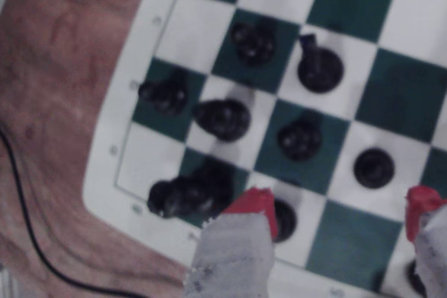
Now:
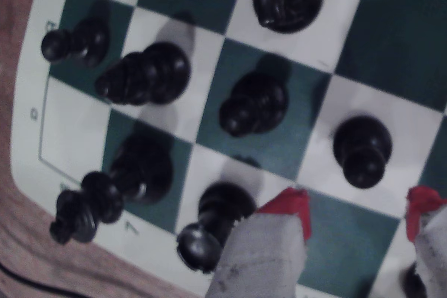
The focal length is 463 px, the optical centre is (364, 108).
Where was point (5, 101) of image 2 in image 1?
[84, 141]
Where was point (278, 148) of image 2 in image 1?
[314, 174]
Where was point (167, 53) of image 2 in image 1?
[235, 106]
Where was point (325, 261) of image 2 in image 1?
[349, 260]
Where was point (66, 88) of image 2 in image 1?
[147, 130]
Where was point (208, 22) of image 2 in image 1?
[264, 87]
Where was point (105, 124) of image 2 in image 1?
[180, 158]
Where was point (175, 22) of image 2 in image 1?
[239, 87]
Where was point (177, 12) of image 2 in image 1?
[241, 80]
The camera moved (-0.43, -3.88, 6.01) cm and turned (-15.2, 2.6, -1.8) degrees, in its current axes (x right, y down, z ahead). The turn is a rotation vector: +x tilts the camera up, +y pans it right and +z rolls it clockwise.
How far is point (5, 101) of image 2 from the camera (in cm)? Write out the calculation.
Same point in image 1: (84, 141)
Lens distortion: too large to triangulate
Estimated depth ≈ 14.2 cm
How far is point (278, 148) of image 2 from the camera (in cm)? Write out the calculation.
Same point in image 1: (314, 174)
Lens distortion: small
Corrected for the turn = (314, 174) rotated by (15.2, -2.6, 1.8) degrees = (293, 49)
Shift in y = 49 - 148 = -99 px
Pixels from centre = 49 - 108 = -59 px
Depth = (focal length * move down - pixels from centre * move ahead) / shift = (463 * (-3.88) - (-59) * 6.01) / (-99) = (-1796.44 - (-354.59)) / (-99) = -1441.85 / (-99) = 14.6 cm
